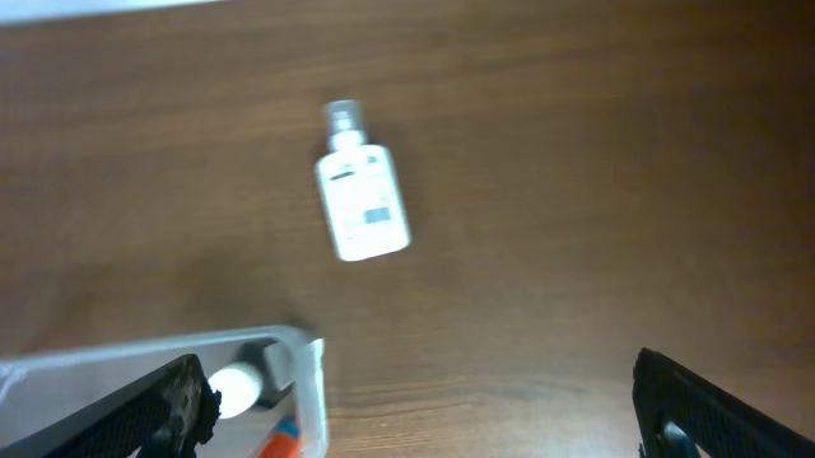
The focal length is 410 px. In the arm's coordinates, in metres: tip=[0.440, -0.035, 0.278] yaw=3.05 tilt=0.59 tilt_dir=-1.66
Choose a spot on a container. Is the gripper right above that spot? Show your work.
Container: at (52, 382)
Spot straight below the gripper: (404, 316)
Gap right in the image ≈ -0.317 m
Gap up in the image ≈ -0.064 m
Image right, in the arm's axes = (cos(yaw), sin(yaw)) = (cos(3.05), sin(3.05)) = (-0.996, 0.091)
Image up, in the arm's axes = (-sin(yaw), cos(yaw)) = (-0.091, -0.996)
Move = gap right * image right + gap up * image up = -0.317 * (-0.996, 0.091) + (-0.064) * (-0.091, -0.996) = (0.322, 0.035) m
Goal = tip + move = (0.440, -0.035) + (0.322, 0.035) = (0.762, 0.000) m
Length of the move = sqrt(0.322^2 + 0.035^2) = 0.324 m
Lined up (within 0.02 m)? 0.324 >= 0.02, so no
